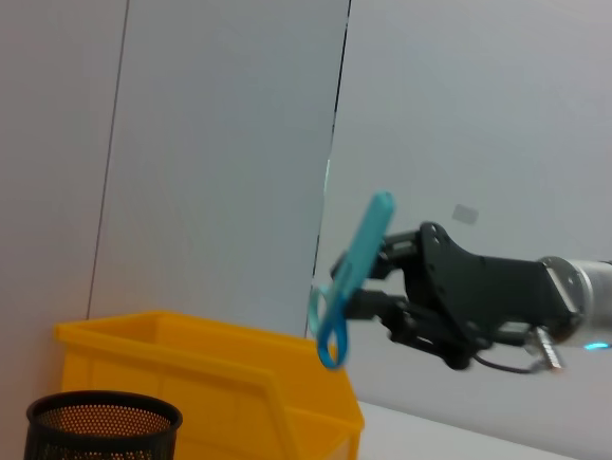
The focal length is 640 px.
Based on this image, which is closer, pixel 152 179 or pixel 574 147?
pixel 152 179

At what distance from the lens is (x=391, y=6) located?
0.872 meters

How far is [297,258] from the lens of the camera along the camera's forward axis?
0.859 meters

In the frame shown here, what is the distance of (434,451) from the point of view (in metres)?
0.698

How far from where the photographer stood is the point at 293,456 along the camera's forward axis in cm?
42.9

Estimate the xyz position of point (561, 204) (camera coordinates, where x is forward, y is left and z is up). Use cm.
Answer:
(77.7, -30.7, 3.1)

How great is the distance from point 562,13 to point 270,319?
20.53 inches

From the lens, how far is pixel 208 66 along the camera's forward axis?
64.3cm

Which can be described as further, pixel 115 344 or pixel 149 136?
pixel 149 136

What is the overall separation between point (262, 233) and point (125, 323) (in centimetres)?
24.8

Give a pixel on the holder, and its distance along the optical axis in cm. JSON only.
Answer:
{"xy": [102, 441], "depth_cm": 32.3}

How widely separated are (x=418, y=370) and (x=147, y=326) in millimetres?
392

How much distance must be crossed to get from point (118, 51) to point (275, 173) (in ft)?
0.931

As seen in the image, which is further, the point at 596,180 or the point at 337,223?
the point at 337,223

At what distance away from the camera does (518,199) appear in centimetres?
79.6

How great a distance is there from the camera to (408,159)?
0.852m

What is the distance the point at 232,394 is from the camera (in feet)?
1.457

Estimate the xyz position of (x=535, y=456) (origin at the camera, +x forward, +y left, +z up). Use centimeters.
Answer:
(72.5, -25.7, -25.4)
